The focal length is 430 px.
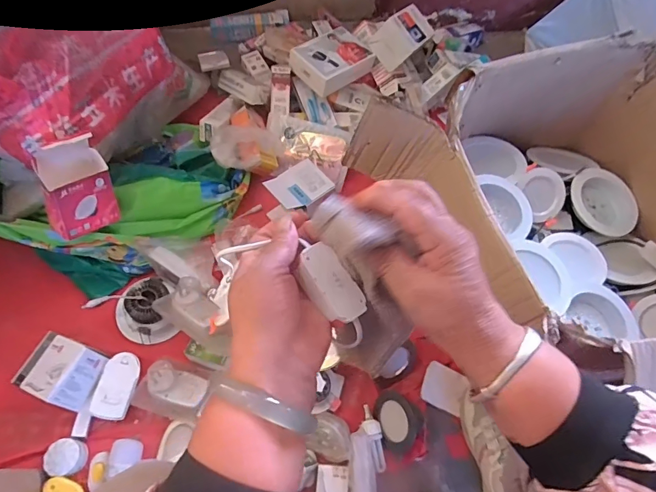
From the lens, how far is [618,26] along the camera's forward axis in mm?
1233

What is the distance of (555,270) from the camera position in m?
0.681

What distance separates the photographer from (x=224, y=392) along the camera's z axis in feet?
0.848

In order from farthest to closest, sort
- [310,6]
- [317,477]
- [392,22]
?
[310,6] > [392,22] > [317,477]

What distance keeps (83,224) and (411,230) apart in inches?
26.68

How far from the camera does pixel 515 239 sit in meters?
0.729

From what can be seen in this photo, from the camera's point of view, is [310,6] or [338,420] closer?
[338,420]

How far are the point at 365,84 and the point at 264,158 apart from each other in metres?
0.334

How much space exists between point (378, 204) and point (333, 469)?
0.551 meters

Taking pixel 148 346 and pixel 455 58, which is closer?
pixel 148 346

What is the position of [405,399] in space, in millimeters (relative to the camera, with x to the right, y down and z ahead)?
(129, 255, 709)

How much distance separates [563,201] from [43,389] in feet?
3.069

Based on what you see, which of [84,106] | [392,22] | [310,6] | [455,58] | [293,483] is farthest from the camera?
[310,6]

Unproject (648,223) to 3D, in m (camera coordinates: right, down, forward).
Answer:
(0.587, -0.041, 0.780)

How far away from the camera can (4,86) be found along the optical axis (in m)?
0.681

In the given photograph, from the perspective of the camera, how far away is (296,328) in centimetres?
27.7

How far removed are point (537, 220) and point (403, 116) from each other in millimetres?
329

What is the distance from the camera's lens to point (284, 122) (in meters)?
1.002

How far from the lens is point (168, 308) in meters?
0.756

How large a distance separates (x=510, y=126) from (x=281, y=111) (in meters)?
0.504

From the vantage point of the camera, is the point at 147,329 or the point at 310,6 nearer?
the point at 147,329

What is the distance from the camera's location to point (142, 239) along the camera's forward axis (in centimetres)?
82.9

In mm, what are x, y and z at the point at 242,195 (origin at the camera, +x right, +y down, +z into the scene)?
(-188, -112, 939)
